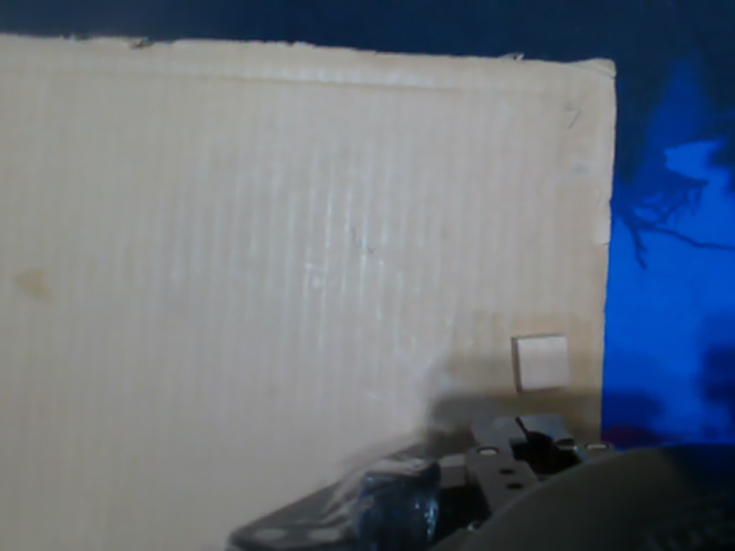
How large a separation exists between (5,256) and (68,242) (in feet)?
0.088

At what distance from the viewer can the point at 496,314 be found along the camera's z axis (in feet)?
0.948

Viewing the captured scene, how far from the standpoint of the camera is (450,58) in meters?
0.295

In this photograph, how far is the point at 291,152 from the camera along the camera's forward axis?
297 mm

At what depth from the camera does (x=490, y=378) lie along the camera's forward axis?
288 mm

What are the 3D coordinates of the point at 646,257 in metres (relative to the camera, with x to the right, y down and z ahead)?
(0.119, -0.007, 0.291)

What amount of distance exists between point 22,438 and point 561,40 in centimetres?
28.3

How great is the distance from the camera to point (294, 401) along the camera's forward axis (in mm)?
292

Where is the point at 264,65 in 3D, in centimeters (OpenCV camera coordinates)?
(-4.4, -9.0, 29.9)

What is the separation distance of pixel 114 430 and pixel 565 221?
209 millimetres

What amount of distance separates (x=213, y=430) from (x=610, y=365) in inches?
6.66

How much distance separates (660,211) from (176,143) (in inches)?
8.19

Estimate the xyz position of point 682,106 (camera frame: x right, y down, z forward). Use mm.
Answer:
(135, -72, 292)

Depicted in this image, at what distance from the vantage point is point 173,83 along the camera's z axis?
0.987 feet

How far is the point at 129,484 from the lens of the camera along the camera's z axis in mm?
294

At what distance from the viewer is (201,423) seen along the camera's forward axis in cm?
29.4

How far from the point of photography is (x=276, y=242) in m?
0.296

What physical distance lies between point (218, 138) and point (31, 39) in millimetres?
91
